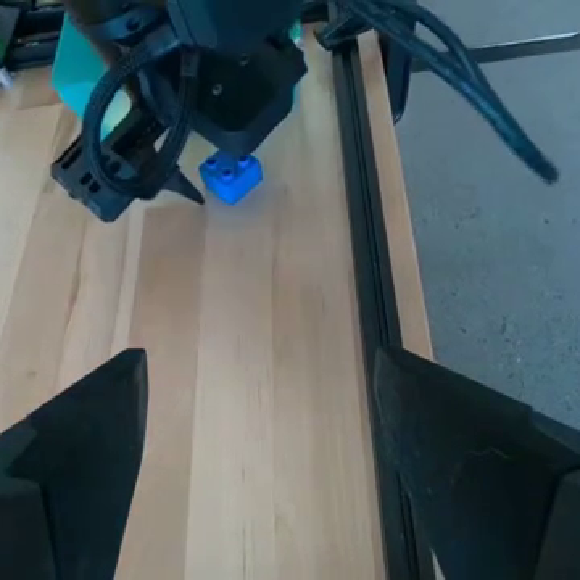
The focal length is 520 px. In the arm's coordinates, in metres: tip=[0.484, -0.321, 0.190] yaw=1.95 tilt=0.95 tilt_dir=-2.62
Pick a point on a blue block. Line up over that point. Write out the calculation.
Blue block: pixel (231, 174)
Where the gripper would land: (307, 526)
Error right in the image ≈ -0.032 m
Error up in the image ≈ 0.222 m
Image right, in the arm's axes = (cos(yaw), sin(yaw)) = (cos(1.95), sin(1.95)) = (-0.370, 0.929)
Image up, in the arm's axes = (-sin(yaw), cos(yaw)) = (-0.929, -0.370)
Move = error right × image right + error up × image up = -0.032 × (-0.370, 0.929) + 0.222 × (-0.929, -0.370) = (-0.194, -0.112) m
New position = tip + move = (0.484, -0.321) + (-0.194, -0.112) = (0.290, -0.433) m
Distance to move = √((-0.194)² + (-0.112)²) = 0.224 m
Lined up before moving (within 0.02 m)? 0.224 ≥ 0.02, so no
